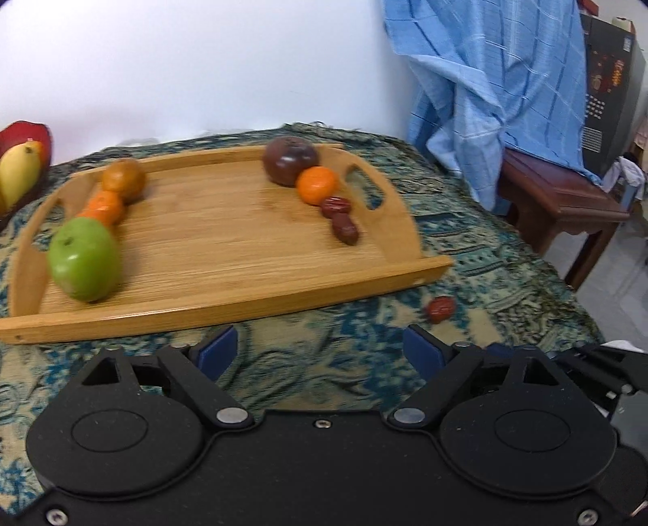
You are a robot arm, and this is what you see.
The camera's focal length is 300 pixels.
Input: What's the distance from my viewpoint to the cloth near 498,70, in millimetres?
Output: Looks like 517 millimetres.
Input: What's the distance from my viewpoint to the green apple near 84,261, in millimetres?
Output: Looks like 150 millimetres.
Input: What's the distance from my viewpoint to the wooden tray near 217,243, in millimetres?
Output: Looks like 242 millimetres.
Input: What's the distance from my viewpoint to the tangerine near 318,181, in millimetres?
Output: Looks like 285 millimetres.
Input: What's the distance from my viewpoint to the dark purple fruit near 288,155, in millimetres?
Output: Looks like 302 millimetres.
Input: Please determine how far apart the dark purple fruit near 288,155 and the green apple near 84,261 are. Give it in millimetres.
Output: approx 220 millimetres
